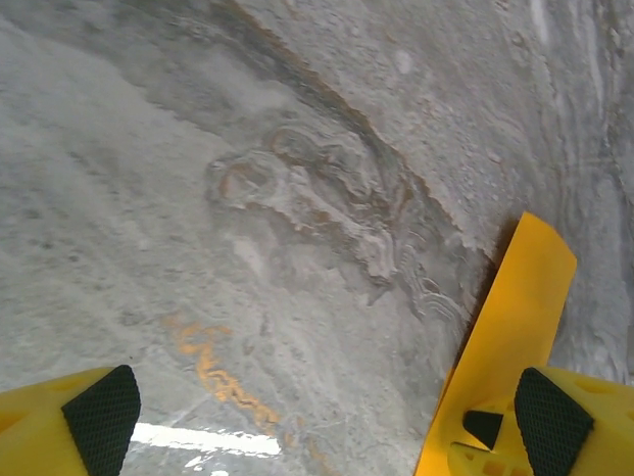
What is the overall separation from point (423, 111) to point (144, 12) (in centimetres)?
12.9

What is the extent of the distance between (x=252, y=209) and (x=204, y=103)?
43 mm

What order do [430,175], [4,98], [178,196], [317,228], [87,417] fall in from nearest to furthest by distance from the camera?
[87,417] < [4,98] < [178,196] < [317,228] < [430,175]

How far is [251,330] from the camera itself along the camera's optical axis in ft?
0.541

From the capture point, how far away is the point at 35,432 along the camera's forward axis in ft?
0.207

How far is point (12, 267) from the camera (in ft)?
0.398

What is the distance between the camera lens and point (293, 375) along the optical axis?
0.178 meters

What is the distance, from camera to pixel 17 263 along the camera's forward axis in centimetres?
12.2

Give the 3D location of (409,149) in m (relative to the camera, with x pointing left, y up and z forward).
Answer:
(-0.046, 0.043, 0.197)

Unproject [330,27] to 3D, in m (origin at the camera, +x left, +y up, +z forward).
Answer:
(-0.006, 0.088, 0.166)

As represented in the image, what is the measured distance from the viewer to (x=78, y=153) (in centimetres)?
12.6

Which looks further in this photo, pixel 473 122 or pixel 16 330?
pixel 473 122

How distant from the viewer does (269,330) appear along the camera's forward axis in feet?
0.554

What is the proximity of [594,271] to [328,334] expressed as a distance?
0.248m

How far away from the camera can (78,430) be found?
0.241ft

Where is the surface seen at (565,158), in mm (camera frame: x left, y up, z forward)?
(-169, 54, 269)

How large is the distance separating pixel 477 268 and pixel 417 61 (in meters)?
0.120

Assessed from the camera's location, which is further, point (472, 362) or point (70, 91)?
point (472, 362)

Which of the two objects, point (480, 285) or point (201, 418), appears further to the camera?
point (480, 285)

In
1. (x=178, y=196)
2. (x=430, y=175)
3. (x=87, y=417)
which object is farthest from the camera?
(x=430, y=175)

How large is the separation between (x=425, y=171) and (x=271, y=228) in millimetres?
89

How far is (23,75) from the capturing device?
0.117 metres

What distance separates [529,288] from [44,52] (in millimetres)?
272
